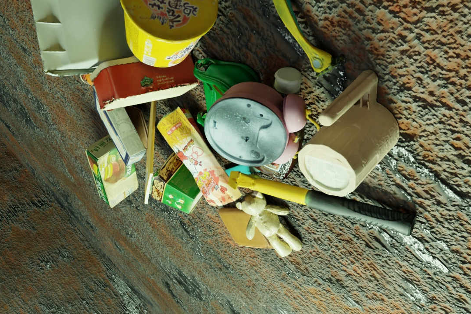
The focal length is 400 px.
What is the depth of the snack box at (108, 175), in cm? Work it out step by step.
Opposite edges: (90, 145), (127, 196)
Real span ≈ 18.7 cm
Span in pixels = √((127 - 90)² + (196 - 145)²) = 63 px
Distance from the camera = focal length × real span / span in pixels = 400 × 18.7 / 63 = 118.7 cm
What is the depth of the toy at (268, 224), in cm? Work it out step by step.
Opposite edges: (256, 191), (282, 257)
Real span ≈ 14.1 cm
Span in pixels = √((282 - 256)² + (257 - 191)²) = 71 px
Distance from the camera = focal length × real span / span in pixels = 400 × 14.1 / 71 = 79.4 cm
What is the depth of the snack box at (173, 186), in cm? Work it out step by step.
Opposite edges: (158, 171), (198, 201)
Real span ≈ 11.6 cm
Span in pixels = √((198 - 158)² + (201 - 171)²) = 50 px
Distance from the camera = focal length × real span / span in pixels = 400 × 11.6 / 50 = 92.8 cm
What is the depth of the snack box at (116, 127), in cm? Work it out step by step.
Opposite edges: (94, 88), (134, 163)
Real span ≈ 20.4 cm
Span in pixels = √((134 - 94)² + (163 - 88)²) = 85 px
Distance from the camera = focal length × real span / span in pixels = 400 × 20.4 / 85 = 96.0 cm
